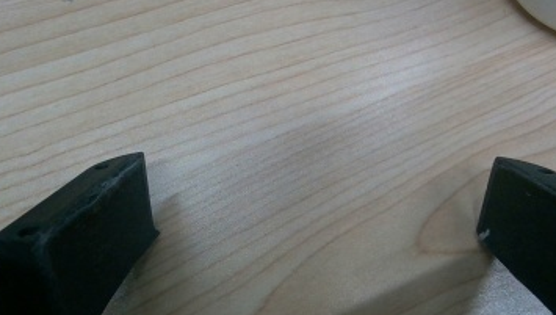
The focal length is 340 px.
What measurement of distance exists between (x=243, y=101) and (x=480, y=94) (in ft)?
0.263

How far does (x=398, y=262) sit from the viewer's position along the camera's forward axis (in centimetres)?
9.3

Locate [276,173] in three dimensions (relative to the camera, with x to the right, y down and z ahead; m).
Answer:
(0.000, 0.005, 0.104)

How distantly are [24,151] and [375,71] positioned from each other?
0.389 feet

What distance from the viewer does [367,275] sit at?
0.092 meters

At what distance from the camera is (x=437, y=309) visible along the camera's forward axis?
0.288 ft

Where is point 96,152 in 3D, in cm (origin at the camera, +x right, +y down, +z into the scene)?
(-5.7, -0.1, 10.8)

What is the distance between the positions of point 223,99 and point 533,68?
0.110 metres

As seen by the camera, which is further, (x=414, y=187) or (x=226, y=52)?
(x=226, y=52)

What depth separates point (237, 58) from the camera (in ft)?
0.399

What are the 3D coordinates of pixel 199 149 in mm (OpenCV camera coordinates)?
(-25, -2, 108)

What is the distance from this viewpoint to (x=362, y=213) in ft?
0.323

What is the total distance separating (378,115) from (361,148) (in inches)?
0.55

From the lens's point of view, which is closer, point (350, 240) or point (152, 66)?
point (350, 240)

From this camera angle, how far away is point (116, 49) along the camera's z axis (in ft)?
0.407

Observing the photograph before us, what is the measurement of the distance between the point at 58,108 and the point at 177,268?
2.71 inches

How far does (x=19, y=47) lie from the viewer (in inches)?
4.93

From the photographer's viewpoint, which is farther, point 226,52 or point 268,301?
point 226,52

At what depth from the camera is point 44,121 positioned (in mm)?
113

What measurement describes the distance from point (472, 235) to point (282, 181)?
56 mm

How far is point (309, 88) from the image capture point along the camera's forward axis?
0.116 metres
